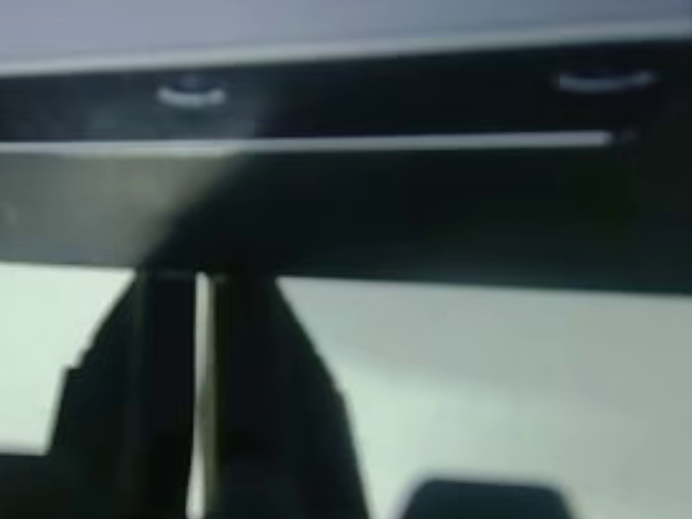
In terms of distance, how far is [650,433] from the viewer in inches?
4.71

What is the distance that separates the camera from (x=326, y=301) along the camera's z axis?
0.386 ft

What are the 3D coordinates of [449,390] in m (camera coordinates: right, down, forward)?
(0.016, 0.021, 0.123)

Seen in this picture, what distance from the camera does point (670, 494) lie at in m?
0.125

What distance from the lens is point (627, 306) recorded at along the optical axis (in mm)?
109

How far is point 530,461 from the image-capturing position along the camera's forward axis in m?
0.128

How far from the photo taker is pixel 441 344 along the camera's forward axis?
4.65 inches

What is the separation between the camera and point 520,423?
124 millimetres

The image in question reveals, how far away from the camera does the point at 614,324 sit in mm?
111

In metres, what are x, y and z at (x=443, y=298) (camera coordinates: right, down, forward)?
(0.014, 0.006, 0.113)

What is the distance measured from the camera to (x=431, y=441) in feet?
0.427
